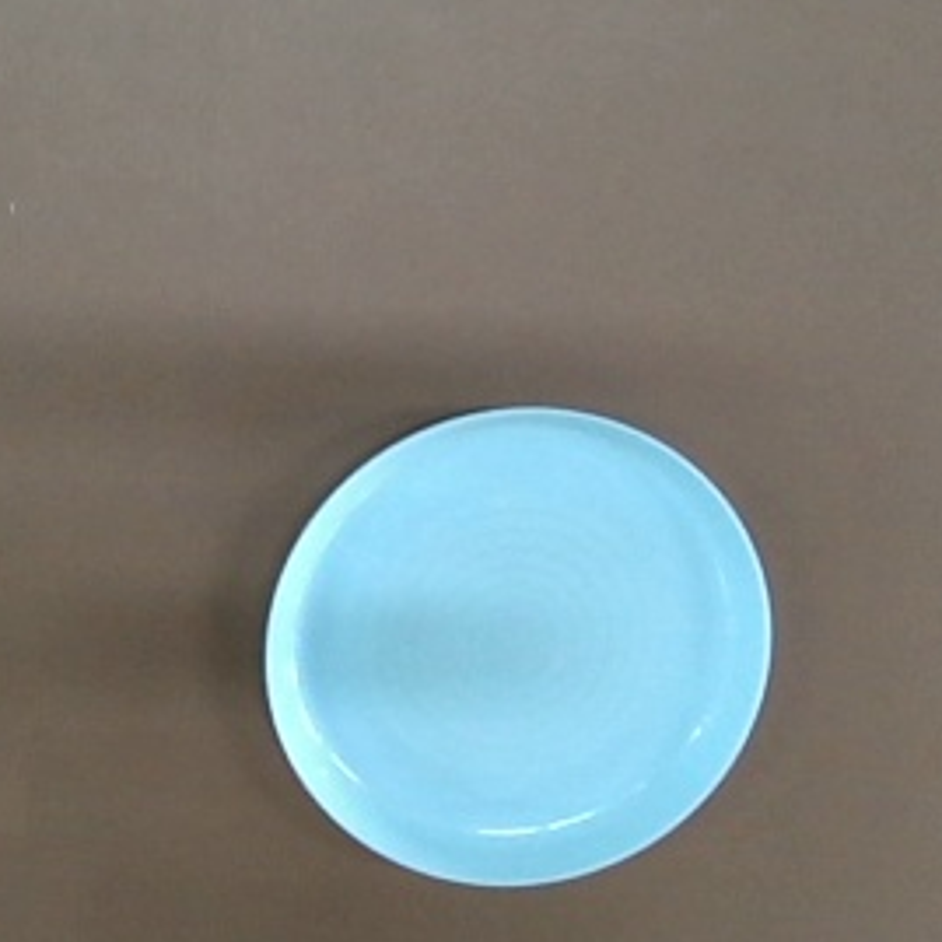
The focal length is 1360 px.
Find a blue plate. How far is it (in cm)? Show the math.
Pixel: (520, 632)
Opposite edges: (267, 647), (768, 647)
Span in pixels = 768 - 267 = 501 px
Real span ~ 18.4 cm
Depth = focal length * real span / span in pixels = 1360 * 18.4 / 501 = 49.9 cm
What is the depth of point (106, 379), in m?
0.47
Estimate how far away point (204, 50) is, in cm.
44.7
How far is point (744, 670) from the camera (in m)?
0.50
